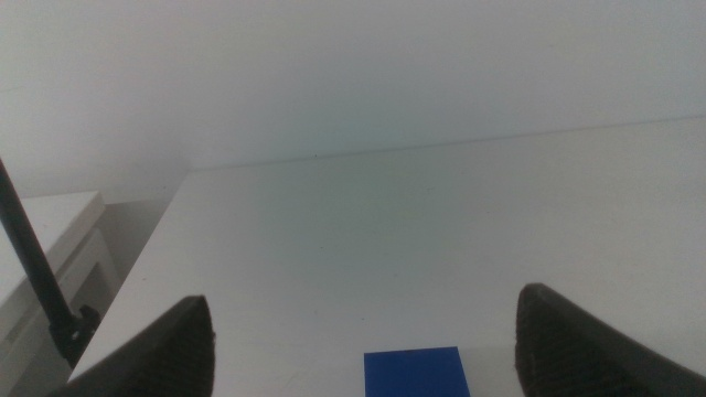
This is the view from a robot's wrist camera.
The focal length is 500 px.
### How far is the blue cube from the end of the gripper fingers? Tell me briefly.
My estimate: 6.0 in.

